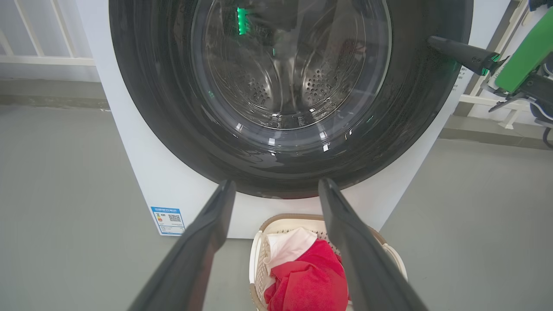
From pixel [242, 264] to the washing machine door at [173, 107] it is 0.420 m.
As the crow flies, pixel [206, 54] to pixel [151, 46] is 0.074 m.
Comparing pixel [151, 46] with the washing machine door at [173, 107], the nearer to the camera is pixel [151, 46].
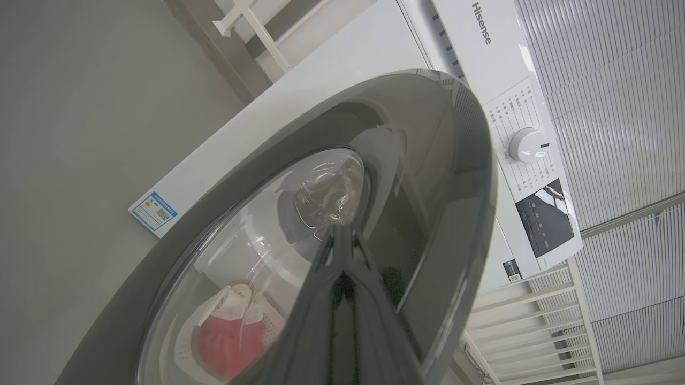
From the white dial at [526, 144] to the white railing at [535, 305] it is 1.726 m.
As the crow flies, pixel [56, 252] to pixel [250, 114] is 0.456 m.
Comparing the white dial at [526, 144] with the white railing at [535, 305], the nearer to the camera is the white dial.
